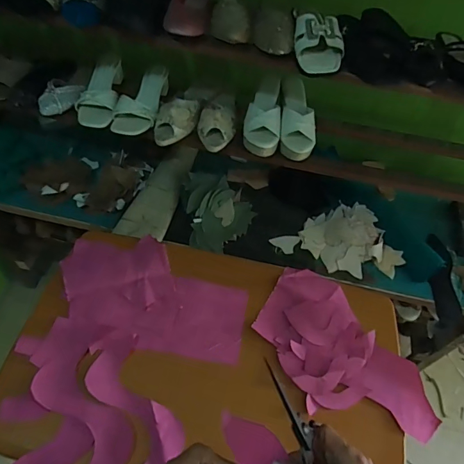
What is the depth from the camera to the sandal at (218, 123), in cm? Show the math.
Edge pixels: (216, 96), (216, 152)
Real size parallel to the image plane: about 13.5 cm
Size in the image = 152 - 96 = 56 px
Focal length: about 390 px
Distance from the camera = focal length * real size / size in the image = 390 * 13.5 / 56 = 94.0 cm
